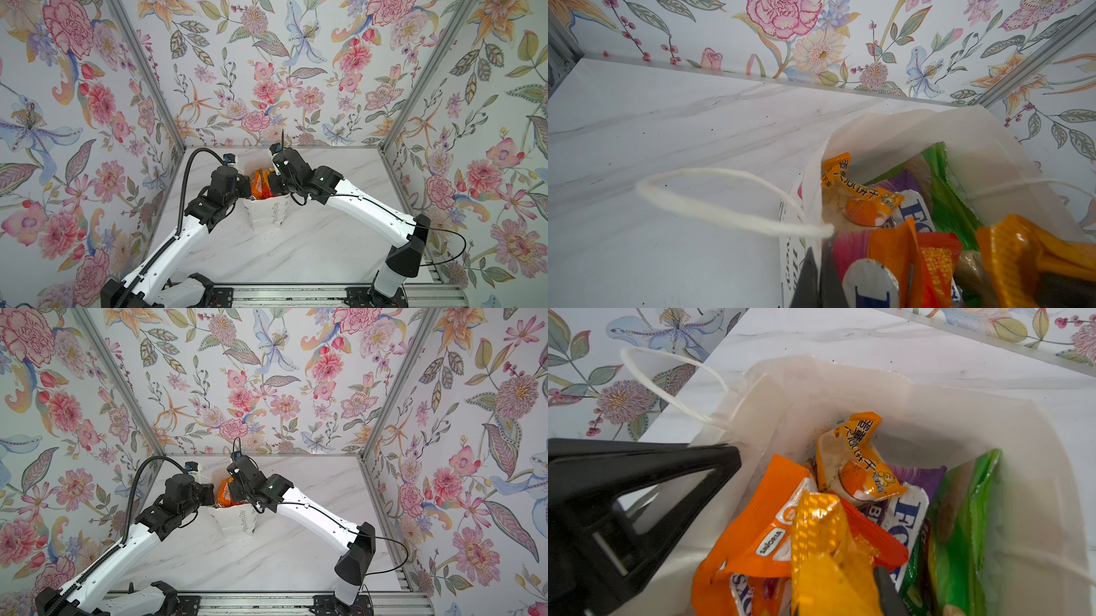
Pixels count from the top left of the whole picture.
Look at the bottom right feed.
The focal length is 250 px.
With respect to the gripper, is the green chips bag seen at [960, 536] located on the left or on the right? Confirmed: right.
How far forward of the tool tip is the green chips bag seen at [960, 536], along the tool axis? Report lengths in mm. 61 millimeters from the fingertips.
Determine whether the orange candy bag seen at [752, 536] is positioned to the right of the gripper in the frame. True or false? False
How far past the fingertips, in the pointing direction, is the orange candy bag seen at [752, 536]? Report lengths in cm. I'd say 3.7 centimeters.
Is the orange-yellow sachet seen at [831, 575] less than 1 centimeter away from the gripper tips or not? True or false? False
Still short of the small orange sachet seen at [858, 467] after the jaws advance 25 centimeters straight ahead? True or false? False
